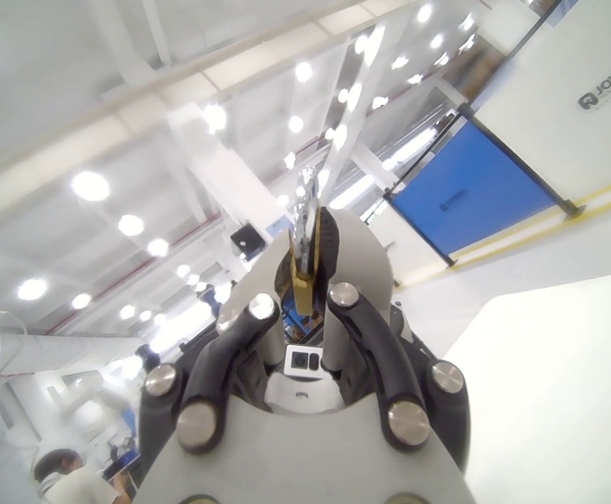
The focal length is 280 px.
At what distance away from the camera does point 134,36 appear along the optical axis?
10.121ft

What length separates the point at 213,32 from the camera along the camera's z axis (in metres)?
3.599

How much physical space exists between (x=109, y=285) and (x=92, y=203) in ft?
8.085

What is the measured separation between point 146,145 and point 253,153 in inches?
79.08

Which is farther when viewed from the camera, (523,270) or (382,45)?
(382,45)

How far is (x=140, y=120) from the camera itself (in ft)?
10.963

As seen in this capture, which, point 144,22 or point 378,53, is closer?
point 144,22

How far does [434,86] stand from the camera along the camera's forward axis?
6.775 m

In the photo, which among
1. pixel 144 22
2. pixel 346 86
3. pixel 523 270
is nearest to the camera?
pixel 523 270

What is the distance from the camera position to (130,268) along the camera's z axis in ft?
19.680

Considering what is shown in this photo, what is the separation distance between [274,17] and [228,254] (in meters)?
4.934

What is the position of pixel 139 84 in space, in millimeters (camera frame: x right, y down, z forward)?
(-2168, -2167, 3460)

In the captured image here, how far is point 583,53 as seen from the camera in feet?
4.353

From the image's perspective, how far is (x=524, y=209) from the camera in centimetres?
225.3

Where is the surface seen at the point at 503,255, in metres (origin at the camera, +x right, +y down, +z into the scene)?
(1.711, 0.038, 2.339)

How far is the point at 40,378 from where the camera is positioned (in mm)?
5412

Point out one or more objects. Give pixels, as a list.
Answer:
- steel shackle (305, 195)
- lock (300, 281)

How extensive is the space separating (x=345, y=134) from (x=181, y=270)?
5.041m
